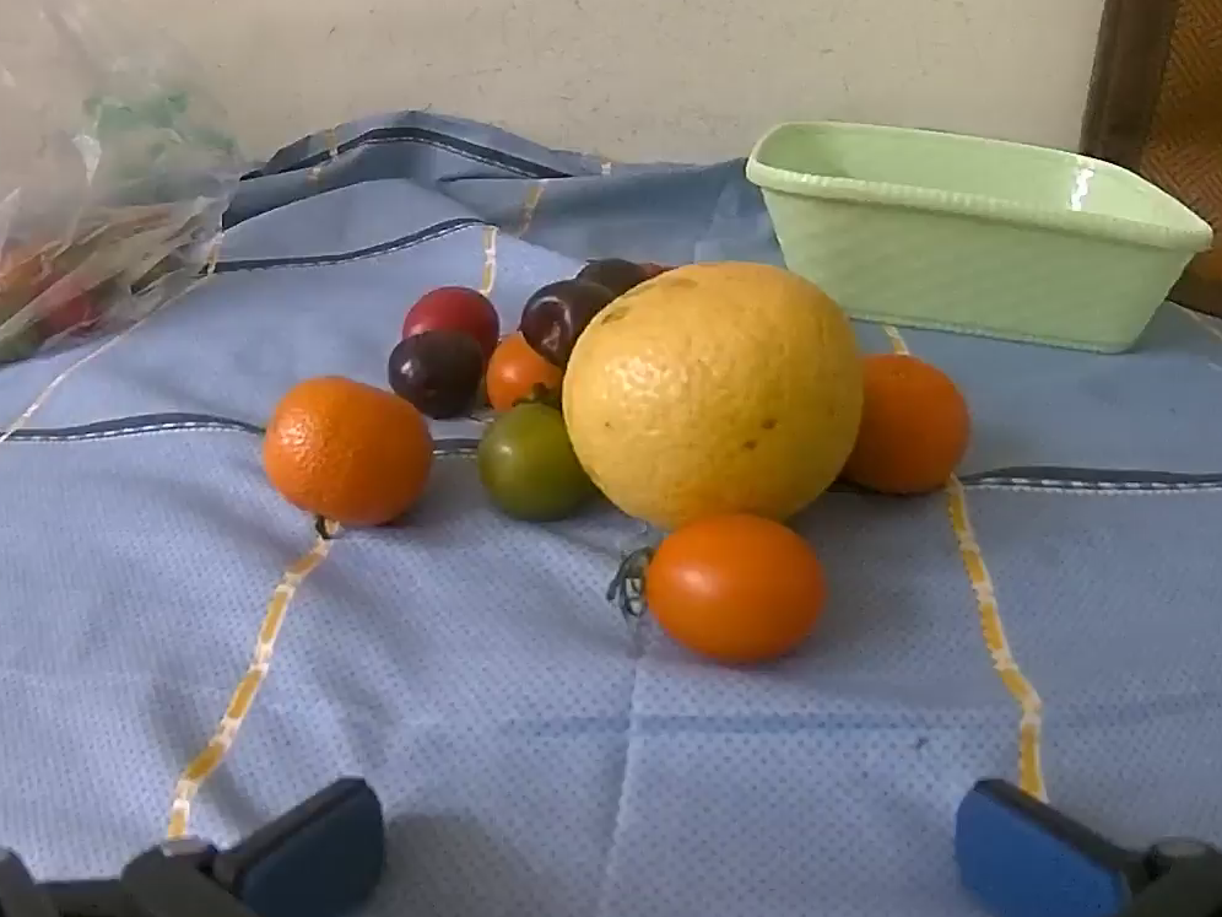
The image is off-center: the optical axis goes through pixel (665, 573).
(1) I need the 3D location of the big yellow citrus in the camera's coordinate frame (x right, y down, z forward). What is it in mm?
Solution: [6, -34, 173]
